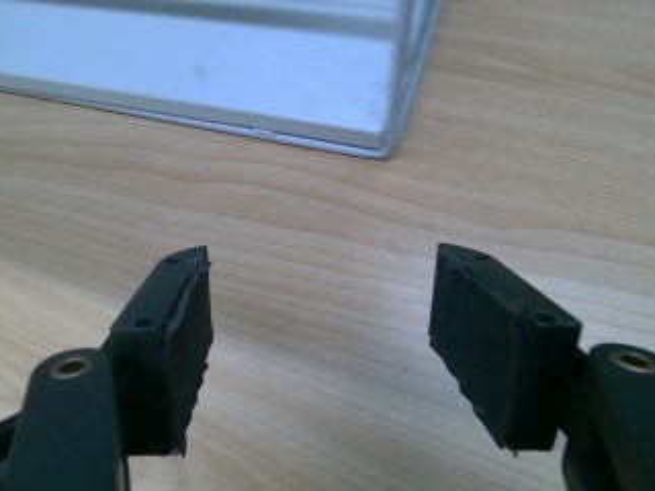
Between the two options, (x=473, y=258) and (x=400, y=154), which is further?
(x=400, y=154)

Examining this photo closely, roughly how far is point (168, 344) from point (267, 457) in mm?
84

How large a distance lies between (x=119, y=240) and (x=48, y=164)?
0.07 meters

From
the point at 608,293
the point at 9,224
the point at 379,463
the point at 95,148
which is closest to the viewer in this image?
the point at 379,463

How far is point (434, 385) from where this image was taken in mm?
147

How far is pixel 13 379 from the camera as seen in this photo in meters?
0.15

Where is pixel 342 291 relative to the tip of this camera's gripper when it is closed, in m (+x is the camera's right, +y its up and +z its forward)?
(0.008, -0.011, 0.054)

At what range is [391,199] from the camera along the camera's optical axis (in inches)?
7.50

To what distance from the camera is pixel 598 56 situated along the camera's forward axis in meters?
0.24

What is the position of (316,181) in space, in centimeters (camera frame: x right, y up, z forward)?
(-0.5, 2.8, 19.7)

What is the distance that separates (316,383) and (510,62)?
194mm

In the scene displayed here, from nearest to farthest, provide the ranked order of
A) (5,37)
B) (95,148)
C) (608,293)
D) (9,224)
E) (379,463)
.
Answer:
(379,463), (608,293), (9,224), (95,148), (5,37)

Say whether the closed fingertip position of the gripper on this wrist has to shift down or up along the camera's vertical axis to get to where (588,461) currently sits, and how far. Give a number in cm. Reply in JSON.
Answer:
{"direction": "down", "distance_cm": 2.5}

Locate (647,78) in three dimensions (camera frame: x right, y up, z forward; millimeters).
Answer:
(152, 80, 227)

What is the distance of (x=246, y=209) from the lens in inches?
7.44

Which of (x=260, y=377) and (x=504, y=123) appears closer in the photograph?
(x=260, y=377)

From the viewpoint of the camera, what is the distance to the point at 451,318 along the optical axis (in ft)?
0.31

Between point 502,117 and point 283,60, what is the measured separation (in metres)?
0.11

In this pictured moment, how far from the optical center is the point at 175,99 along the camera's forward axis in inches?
8.19

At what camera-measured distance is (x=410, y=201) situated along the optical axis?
0.621 feet

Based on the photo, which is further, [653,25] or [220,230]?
[653,25]

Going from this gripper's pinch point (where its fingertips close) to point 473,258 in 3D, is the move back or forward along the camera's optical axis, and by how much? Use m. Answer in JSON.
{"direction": "back", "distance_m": 0.018}

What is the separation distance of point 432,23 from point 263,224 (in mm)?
158

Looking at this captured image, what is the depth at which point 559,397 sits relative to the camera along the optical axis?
0.248 feet

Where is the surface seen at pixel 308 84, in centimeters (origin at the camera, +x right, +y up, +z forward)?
(-1.0, 7.6, 20.9)

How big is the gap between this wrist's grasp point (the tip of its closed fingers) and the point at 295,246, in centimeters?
6.7

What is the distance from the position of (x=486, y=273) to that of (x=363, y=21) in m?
0.19
